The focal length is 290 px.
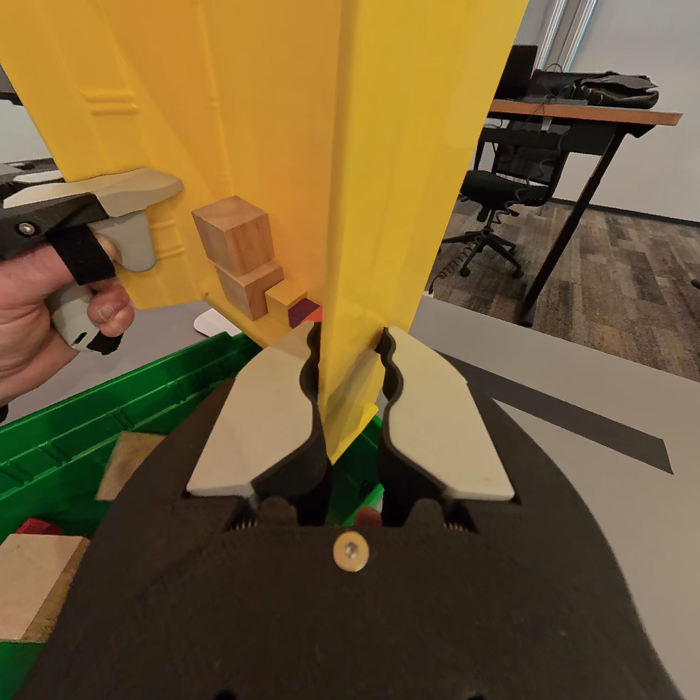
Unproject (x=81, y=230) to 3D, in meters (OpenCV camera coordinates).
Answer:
(-0.159, -0.070, 0.174)

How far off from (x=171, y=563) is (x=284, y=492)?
24mm

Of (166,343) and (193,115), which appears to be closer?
(193,115)

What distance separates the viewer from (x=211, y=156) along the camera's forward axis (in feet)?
0.682

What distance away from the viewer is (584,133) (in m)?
1.095

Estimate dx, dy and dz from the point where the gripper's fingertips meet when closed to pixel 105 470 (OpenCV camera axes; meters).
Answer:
(-0.204, 0.110, 0.101)

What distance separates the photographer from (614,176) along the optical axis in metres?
3.201

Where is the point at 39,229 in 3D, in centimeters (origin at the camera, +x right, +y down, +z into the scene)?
(-16.4, -6.4, 15.5)

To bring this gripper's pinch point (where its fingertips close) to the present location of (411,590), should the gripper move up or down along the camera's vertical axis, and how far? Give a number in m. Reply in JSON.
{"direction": "down", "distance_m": 0.047}

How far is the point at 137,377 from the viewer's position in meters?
0.250

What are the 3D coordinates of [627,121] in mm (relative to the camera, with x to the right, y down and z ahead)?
(945, -775, 999)

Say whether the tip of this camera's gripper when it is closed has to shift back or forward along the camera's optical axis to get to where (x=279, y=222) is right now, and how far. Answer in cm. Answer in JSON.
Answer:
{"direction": "forward", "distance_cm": 6.0}

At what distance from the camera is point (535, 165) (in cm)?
189.7

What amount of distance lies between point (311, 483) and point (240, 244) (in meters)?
0.171

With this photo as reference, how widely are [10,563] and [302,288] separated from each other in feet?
0.843

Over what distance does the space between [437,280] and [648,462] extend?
1.820 m

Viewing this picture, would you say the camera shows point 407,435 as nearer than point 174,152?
Yes

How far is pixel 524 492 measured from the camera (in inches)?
2.47

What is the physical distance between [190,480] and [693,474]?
48.0 centimetres

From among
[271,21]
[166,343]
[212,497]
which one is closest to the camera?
[212,497]

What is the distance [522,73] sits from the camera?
1185 mm

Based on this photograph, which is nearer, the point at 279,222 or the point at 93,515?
the point at 279,222

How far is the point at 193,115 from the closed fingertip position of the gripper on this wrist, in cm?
18.2

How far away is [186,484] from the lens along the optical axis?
63mm

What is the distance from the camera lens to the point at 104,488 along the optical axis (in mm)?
237

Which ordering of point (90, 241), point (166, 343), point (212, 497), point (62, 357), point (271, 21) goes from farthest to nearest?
point (166, 343), point (62, 357), point (90, 241), point (271, 21), point (212, 497)

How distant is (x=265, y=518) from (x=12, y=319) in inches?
8.35
